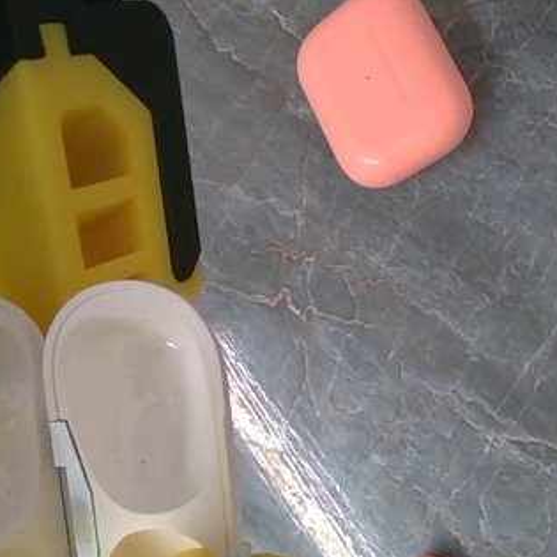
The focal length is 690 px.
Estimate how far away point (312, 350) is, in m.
0.248
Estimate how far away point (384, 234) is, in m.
0.232
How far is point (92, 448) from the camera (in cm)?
8.5
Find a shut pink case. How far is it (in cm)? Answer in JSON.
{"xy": [384, 85], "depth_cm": 20.9}
